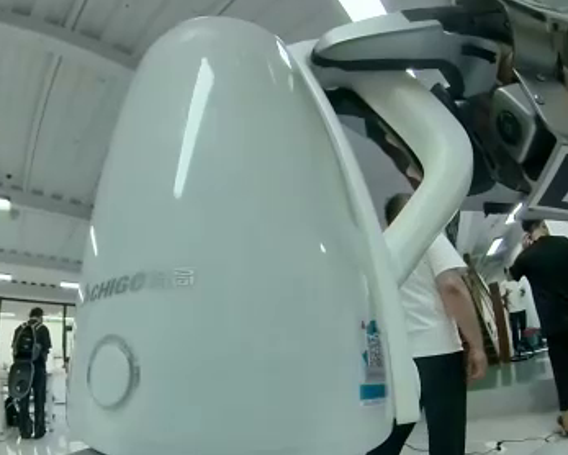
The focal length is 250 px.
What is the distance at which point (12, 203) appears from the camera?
1.71 metres

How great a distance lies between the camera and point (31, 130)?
146.2cm

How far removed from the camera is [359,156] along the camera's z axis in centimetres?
306.9

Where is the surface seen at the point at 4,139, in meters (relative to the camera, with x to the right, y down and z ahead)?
(-2.318, -1.043, 1.354)

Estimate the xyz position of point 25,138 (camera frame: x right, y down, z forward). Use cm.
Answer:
(-213.4, -101.5, 147.2)

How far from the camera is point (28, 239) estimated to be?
8.206 feet

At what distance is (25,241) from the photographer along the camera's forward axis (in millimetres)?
2503

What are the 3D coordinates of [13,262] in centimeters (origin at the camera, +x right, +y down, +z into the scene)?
(-442.3, 25.1, 255.1)

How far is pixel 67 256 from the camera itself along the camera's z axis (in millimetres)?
3236

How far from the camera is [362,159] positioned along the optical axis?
3.14 metres

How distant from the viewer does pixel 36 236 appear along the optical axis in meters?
2.52

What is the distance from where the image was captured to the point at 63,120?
5.143 ft

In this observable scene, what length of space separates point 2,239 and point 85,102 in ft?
9.62

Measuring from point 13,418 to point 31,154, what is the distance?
3464mm
